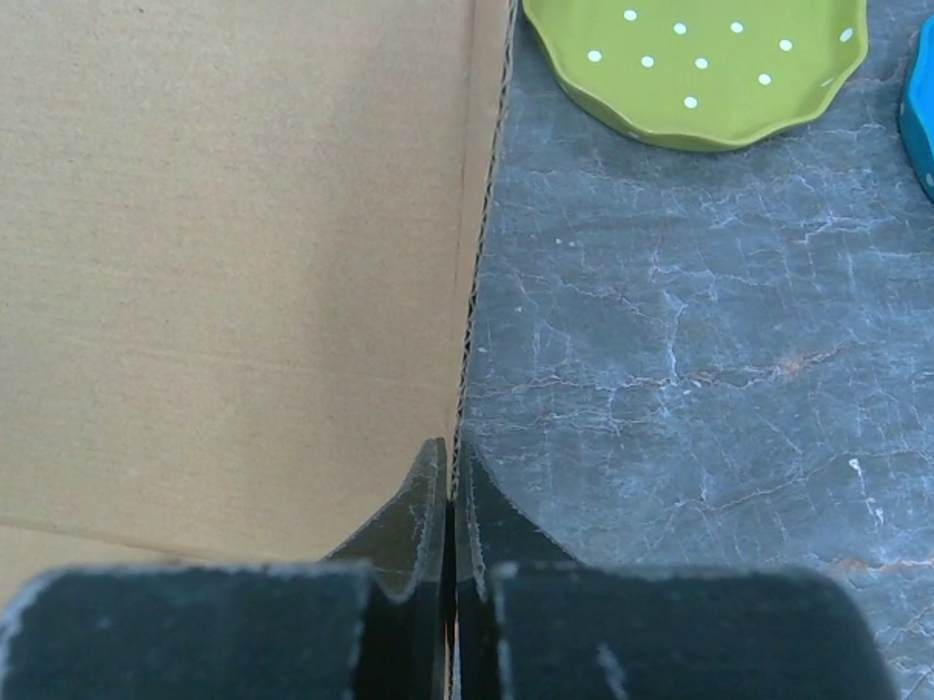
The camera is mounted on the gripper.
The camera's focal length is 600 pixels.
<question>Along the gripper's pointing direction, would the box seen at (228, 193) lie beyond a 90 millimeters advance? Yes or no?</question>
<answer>Yes.</answer>
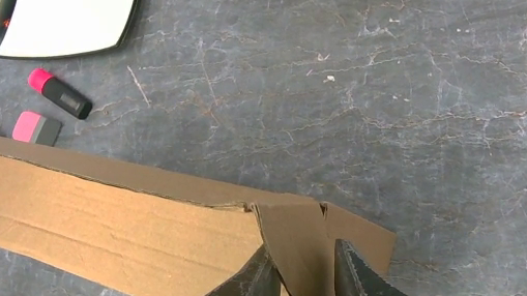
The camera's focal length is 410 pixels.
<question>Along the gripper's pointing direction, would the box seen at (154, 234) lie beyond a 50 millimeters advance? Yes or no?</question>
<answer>No.</answer>
